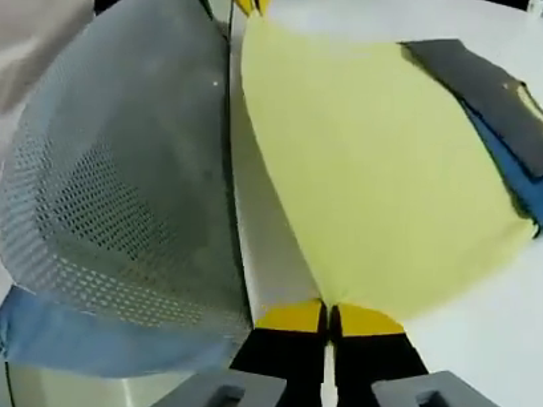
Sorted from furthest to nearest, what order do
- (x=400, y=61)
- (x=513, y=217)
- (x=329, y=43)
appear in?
(x=329, y=43)
(x=400, y=61)
(x=513, y=217)

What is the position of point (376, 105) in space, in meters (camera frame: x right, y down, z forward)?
(0.116, -0.109, 0.286)

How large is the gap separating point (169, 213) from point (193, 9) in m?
0.325

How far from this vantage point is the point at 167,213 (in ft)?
0.594

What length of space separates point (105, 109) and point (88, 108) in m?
0.015

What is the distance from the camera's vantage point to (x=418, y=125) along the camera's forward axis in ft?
0.866

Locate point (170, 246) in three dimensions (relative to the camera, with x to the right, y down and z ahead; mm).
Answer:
(-65, 28, 170)

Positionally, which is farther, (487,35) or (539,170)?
(487,35)

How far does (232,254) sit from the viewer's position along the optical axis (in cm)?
22.8

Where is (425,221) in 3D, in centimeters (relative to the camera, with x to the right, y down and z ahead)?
(12.6, 1.7, 20.8)

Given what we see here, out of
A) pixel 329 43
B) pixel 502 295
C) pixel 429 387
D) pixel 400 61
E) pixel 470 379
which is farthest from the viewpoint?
pixel 329 43

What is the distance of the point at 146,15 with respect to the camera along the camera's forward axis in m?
0.225

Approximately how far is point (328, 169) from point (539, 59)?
595 millimetres

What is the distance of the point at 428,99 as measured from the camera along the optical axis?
0.936ft

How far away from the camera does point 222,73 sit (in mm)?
356

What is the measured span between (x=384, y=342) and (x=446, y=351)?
0.132m

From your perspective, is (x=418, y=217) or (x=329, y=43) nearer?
(x=418, y=217)

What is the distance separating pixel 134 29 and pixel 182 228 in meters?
0.187

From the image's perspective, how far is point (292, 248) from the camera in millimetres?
217

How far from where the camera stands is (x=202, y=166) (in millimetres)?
241

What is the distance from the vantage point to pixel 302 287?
7.82 inches

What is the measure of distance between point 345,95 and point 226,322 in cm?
26.7

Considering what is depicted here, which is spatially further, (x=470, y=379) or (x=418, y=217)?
(x=418, y=217)
